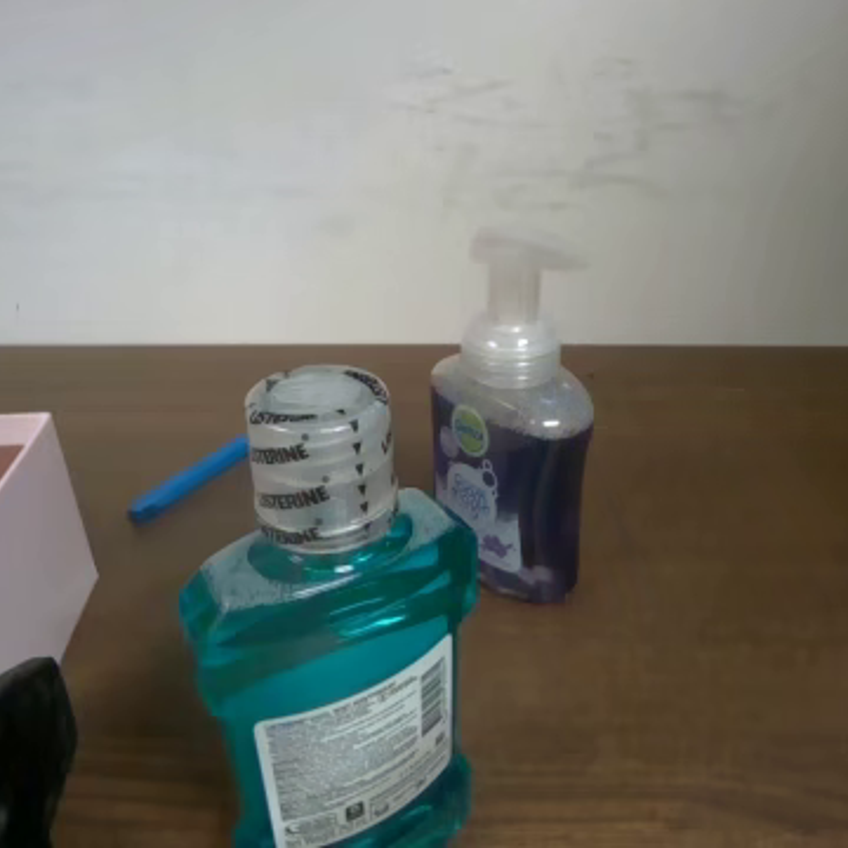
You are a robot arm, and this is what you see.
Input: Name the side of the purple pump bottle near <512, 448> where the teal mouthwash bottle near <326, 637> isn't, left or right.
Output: right
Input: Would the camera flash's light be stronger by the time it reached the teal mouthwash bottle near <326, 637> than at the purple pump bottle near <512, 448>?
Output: yes
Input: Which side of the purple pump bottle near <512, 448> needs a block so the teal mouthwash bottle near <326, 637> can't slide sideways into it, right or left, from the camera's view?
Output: left
